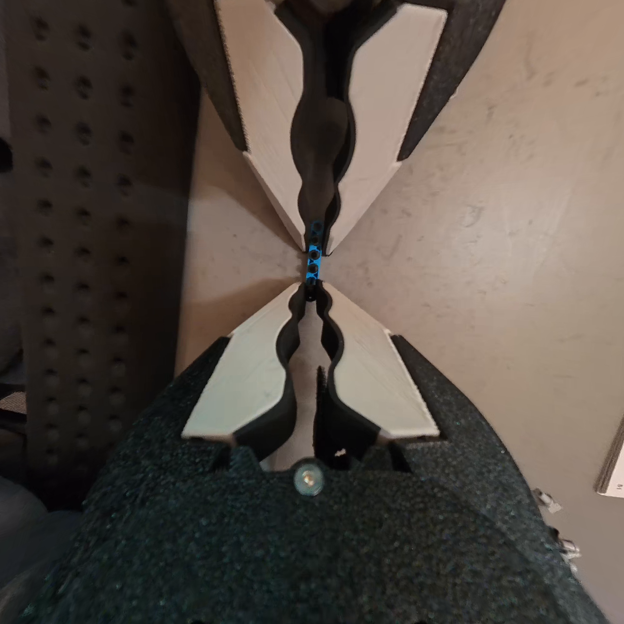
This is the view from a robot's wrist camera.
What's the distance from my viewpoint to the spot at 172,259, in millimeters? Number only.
163
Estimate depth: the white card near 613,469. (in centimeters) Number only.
17.1
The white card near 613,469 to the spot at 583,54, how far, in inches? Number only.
9.5
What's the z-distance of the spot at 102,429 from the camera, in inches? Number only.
7.2
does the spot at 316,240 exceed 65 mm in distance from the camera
Yes
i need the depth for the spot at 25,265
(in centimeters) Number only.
15.9
